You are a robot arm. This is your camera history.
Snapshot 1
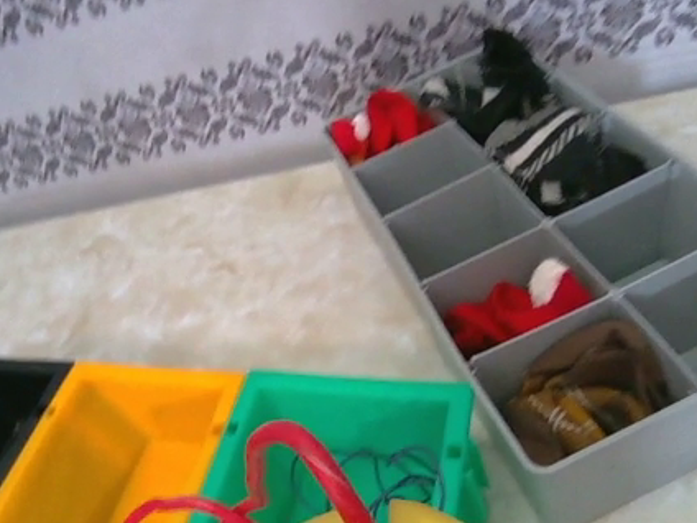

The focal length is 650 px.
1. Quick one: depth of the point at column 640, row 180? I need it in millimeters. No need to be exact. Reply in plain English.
I'd say 348 mm.
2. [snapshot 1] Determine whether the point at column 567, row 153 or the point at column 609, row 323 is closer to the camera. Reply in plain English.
The point at column 609, row 323 is nearer.
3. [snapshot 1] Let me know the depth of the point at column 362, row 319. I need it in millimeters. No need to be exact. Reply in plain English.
Depth: 446 mm.
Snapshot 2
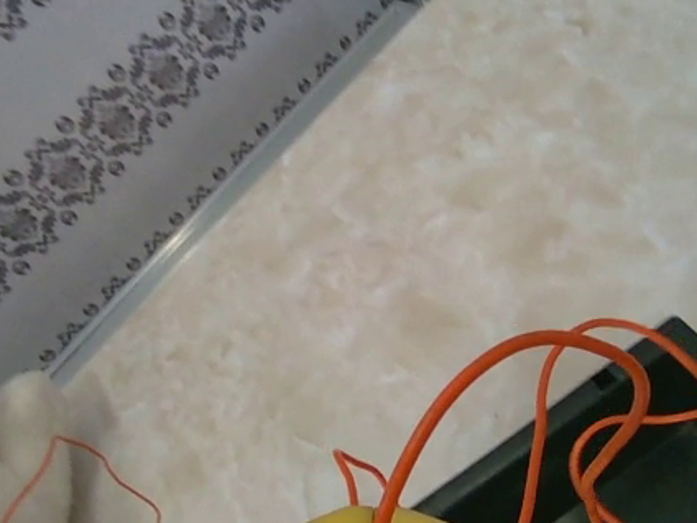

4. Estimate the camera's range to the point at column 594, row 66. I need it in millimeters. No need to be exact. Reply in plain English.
The depth is 417 mm.
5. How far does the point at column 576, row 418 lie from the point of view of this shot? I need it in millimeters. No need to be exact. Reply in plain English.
The camera is 226 mm from the point at column 576, row 418.
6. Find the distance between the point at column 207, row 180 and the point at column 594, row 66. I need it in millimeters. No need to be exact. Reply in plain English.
Roughly 366 mm.
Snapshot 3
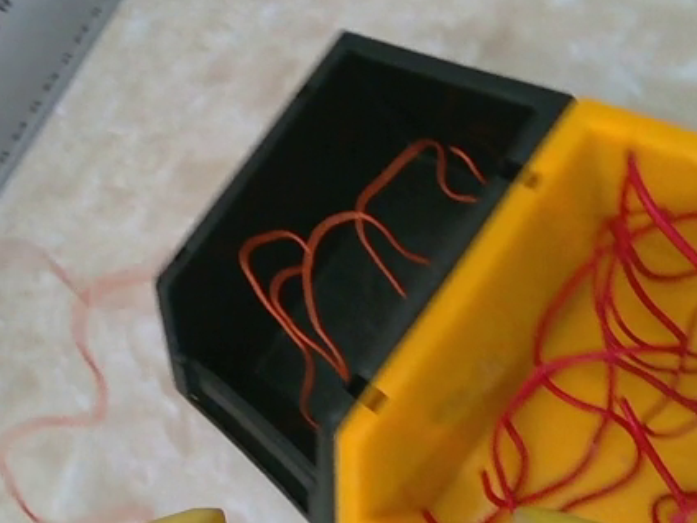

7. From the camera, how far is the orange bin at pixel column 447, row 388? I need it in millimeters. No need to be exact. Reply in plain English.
Somewhere near 218 mm.
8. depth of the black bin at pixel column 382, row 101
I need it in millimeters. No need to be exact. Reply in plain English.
It's about 303 mm away.
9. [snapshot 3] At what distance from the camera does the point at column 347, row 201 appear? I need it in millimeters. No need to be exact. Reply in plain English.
The point at column 347, row 201 sits about 320 mm away.
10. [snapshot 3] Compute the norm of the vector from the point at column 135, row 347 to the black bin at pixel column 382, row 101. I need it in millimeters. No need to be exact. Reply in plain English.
Straight line: 206 mm.
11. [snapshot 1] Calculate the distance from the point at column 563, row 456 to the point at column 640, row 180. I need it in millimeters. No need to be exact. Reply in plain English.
Best guess: 158 mm.
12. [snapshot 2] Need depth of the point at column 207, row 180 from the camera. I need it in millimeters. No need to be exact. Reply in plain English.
Around 631 mm.
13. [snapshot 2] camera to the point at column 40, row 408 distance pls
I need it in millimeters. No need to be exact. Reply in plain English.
Somewhere near 420 mm.
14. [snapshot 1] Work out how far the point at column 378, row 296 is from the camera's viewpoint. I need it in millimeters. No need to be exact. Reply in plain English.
It's 456 mm away.
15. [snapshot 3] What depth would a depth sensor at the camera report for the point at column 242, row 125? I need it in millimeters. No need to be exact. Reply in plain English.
Depth: 430 mm.
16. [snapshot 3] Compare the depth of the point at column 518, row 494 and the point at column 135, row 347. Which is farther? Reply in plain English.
It's the point at column 135, row 347.
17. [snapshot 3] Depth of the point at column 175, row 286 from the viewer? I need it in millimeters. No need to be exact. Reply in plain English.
It's about 272 mm away.
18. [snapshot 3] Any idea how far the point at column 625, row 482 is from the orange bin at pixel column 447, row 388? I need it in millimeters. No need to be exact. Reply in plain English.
Just about 75 mm.
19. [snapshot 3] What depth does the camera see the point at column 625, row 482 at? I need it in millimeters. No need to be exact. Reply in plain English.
Somewhere near 225 mm.
